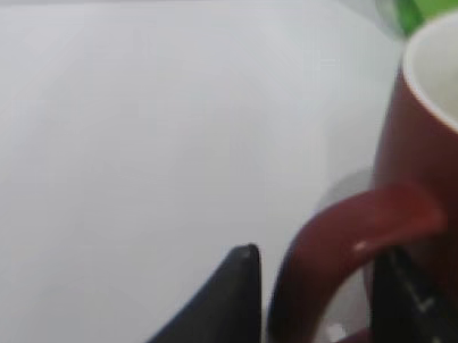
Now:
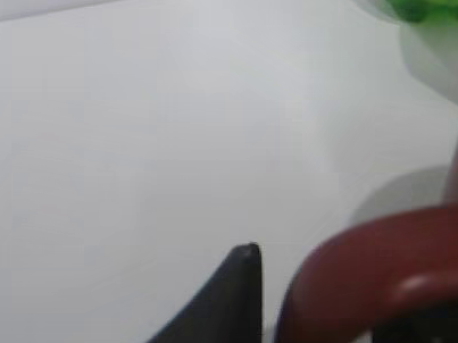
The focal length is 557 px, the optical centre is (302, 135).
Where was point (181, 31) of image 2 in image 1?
[233, 28]
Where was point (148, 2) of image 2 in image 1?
[210, 5]
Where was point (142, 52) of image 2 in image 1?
[200, 40]
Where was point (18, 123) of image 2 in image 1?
[100, 76]
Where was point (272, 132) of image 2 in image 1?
[288, 106]
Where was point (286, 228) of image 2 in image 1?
[285, 167]
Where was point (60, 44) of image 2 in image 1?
[138, 26]
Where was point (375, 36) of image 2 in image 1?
[385, 51]
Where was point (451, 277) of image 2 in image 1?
moved
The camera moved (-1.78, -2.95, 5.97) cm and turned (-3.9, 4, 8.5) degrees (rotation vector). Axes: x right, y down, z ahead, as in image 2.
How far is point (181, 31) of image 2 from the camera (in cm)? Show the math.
Same point in image 1: (233, 28)
Lens distortion: small
Without the rotation = (233, 28) rotated by (3.9, -4, -8.5) degrees = (173, 1)
Disparity in y = 1 - 31 = -30 px
Pixels from centre = 1 - 135 = -134 px
Depth = (focal length * move down - pixels from centre * move ahead) / disparity = (557 * (-2.95) - (-134) * 5.97) / (-30) = (-1643.15 - (-799.98)) / (-30) = -843.17 / (-30) = 28.1 cm
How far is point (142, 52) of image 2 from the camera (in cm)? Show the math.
Same point in image 1: (200, 40)
Lens distortion: small
Without the rotation = (200, 40) rotated by (3.9, -4, -8.5) degrees = (141, 18)
Disparity in y = 18 - 52 = -34 px
Pixels from centre = 18 - 135 = -117 px
Depth = (focal length * move down - pixels from centre * move ahead) / disparity = (557 * (-2.95) - (-117) * 5.97) / (-34) = (-1643.15 - (-698.49)) / (-34) = -944.66 / (-34) = 27.8 cm
